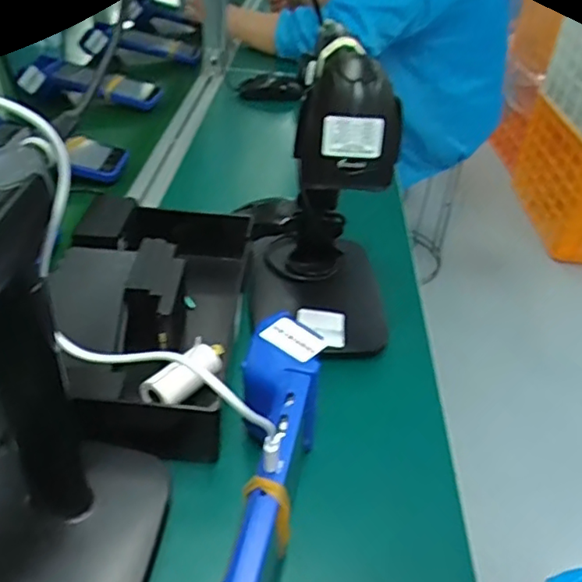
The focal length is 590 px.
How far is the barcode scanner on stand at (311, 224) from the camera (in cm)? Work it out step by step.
Edges: (345, 29), (326, 352)
True size ≈ 26.6 cm
Size in the image = √((345 - 326)² + (352 - 29)²) = 324 px
Depth = focal length · true size / size in the image = 590 · 26.6 / 324 = 48.4 cm
